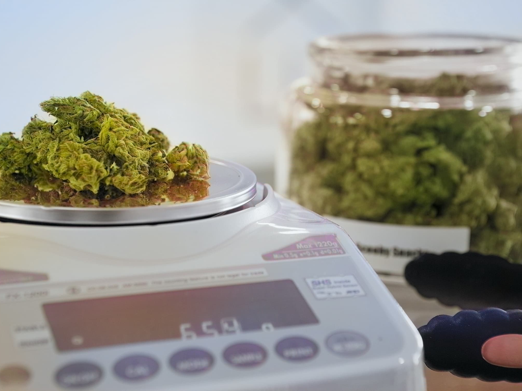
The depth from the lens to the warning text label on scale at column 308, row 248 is 41.5 cm.
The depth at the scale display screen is 37.4 cm.
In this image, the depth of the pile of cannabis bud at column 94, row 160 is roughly 41.4 cm.
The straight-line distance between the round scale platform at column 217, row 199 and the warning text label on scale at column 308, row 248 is 4.3 cm.
